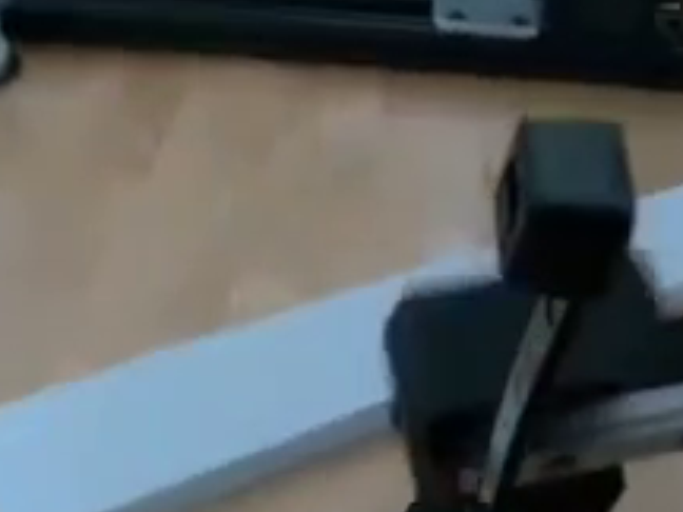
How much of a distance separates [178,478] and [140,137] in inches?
8.65

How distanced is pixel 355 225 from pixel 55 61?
0.668 feet

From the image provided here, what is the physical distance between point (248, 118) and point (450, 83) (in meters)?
0.105

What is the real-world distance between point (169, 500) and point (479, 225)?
0.585ft

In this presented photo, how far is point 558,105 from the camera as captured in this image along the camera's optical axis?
1.568 feet

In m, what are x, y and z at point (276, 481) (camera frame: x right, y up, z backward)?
(-0.016, -0.056, -0.250)

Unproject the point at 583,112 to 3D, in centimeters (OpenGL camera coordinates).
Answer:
(11.0, 6.4, -47.1)

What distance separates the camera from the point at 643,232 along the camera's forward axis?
359mm

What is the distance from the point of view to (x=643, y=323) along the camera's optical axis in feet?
0.426

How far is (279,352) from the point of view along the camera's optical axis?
283 millimetres

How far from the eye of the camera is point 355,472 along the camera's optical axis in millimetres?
254

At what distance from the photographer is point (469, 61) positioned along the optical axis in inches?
19.76

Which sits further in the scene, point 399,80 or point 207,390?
point 399,80

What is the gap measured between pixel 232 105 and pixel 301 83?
42mm

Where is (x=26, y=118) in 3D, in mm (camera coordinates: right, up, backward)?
(-130, 56, -438)

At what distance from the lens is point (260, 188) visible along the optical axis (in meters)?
0.393

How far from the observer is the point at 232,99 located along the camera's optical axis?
0.468 metres

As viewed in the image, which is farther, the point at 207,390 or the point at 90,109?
the point at 90,109

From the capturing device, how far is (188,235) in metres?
0.358

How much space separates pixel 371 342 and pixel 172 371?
56 millimetres
